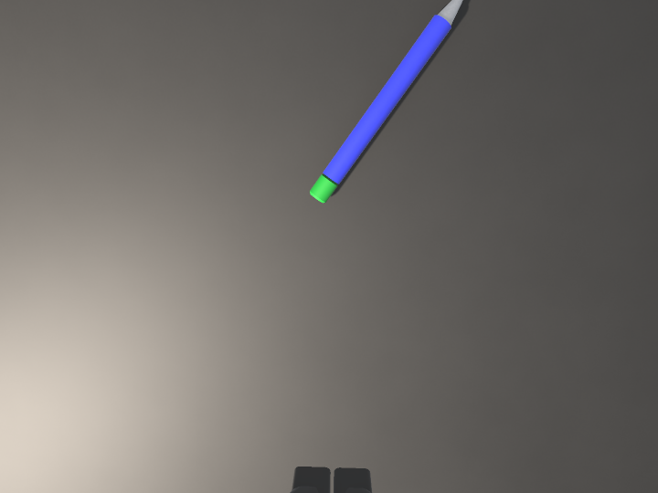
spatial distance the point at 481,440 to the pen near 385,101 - 0.174 metres
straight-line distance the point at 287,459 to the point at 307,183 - 0.141 metres
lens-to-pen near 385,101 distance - 0.216 metres
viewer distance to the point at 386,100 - 0.216 metres
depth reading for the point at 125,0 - 0.217 metres
